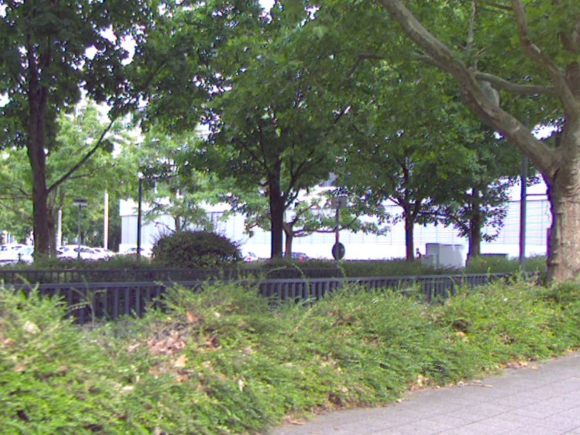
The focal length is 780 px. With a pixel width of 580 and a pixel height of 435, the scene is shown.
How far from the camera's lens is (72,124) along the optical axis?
29200mm

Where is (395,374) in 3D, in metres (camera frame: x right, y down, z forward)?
(0.97, 1.44, 7.70)

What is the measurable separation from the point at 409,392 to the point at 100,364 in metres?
3.35

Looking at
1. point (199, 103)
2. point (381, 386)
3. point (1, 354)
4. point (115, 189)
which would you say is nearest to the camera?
point (1, 354)

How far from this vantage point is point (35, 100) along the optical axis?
1756 centimetres

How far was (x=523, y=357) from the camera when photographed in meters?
10.4

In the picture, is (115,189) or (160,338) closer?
(160,338)

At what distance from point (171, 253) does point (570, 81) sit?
8.12 metres

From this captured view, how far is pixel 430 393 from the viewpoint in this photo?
7.82m

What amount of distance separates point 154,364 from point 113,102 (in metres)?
16.9

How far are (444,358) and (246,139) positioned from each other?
1616 centimetres

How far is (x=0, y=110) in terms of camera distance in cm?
2100

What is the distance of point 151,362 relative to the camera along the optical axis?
5.89 meters

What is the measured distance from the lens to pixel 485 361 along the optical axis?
30.3ft

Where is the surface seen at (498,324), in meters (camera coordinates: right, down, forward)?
(2.41, 1.25, 10.00)

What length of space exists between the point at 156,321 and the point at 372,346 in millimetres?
2210

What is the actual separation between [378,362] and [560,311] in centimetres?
497

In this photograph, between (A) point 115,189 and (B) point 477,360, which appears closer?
(B) point 477,360

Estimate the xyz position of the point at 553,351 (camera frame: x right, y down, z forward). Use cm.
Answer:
(338, 173, 1120)

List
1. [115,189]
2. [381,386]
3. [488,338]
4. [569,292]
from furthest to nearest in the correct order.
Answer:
[115,189] → [569,292] → [488,338] → [381,386]

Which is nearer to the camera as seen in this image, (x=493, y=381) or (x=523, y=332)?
(x=493, y=381)

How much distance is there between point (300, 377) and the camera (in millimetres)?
6636

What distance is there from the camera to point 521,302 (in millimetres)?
10689
